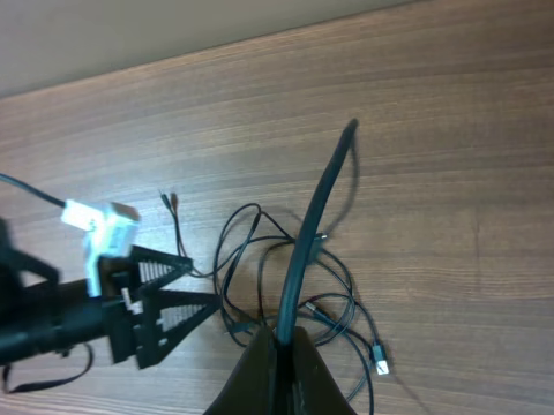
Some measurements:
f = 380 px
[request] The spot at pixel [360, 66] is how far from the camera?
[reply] Approximately 19.6 in
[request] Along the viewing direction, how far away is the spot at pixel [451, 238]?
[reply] Approximately 16.4 in
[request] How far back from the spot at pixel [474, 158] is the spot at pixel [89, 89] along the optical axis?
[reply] Approximately 8.3 in
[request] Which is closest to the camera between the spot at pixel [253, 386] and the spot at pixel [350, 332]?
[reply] The spot at pixel [253, 386]
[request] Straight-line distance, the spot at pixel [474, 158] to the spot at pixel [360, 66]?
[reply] Approximately 7.5 in
